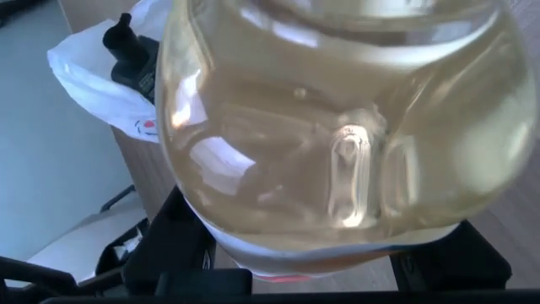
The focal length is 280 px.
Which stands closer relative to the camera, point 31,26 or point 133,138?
point 133,138

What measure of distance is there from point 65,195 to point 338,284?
47.99 inches

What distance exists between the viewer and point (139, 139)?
36.7cm

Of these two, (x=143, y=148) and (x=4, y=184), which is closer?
(x=143, y=148)

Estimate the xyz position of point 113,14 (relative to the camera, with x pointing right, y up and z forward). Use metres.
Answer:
(-0.257, 0.221, 0.451)

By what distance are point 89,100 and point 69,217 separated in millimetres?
1010

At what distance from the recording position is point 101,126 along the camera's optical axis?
1.210 metres

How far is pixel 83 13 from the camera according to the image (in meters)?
0.455

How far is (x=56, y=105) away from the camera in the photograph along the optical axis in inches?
49.55

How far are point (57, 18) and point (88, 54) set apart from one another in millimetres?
1529

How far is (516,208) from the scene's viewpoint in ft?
1.021

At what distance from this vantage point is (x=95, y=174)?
3.722 ft

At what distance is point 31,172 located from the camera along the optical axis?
3.764 feet

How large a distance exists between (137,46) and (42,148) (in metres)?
1.242

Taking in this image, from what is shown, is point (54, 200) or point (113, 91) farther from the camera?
point (54, 200)

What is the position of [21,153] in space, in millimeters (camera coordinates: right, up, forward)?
(-1074, -19, 1180)

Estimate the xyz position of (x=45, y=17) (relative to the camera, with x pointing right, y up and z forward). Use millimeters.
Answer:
(-1183, 696, 1447)

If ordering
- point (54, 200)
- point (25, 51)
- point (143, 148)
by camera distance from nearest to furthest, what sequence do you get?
point (143, 148), point (54, 200), point (25, 51)

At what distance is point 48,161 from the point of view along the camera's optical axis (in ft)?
3.811

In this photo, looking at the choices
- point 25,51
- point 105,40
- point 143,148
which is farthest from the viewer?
point 25,51

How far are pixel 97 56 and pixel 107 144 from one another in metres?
0.977

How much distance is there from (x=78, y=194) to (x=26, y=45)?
888 millimetres

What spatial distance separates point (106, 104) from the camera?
0.312 metres
